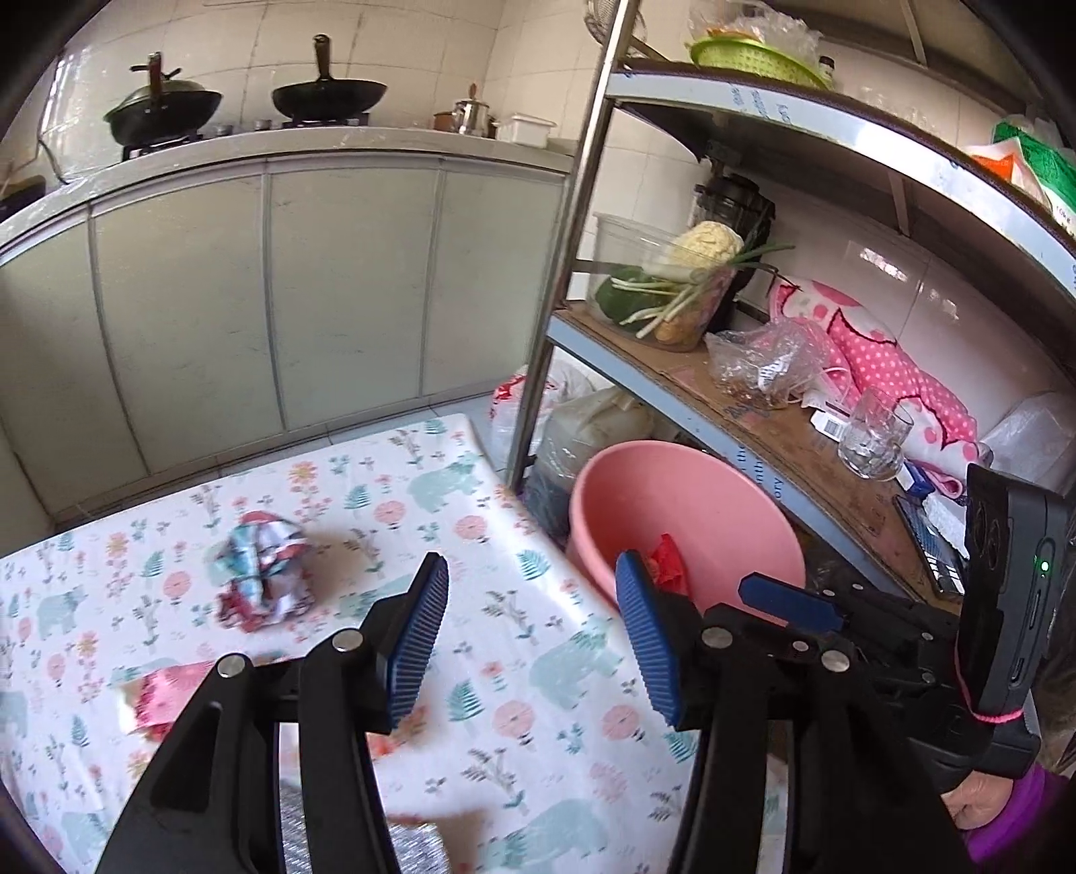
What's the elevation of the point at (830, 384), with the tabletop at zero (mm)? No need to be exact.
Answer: ~86 mm
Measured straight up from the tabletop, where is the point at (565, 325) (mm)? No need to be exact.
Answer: ~16 mm
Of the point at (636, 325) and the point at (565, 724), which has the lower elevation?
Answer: the point at (565, 724)
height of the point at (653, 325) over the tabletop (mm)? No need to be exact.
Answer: ~66 mm
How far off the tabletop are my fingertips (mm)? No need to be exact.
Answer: ~122 mm
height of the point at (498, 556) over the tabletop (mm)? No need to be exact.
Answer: ~0 mm
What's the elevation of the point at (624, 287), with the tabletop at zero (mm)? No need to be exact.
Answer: ~103 mm
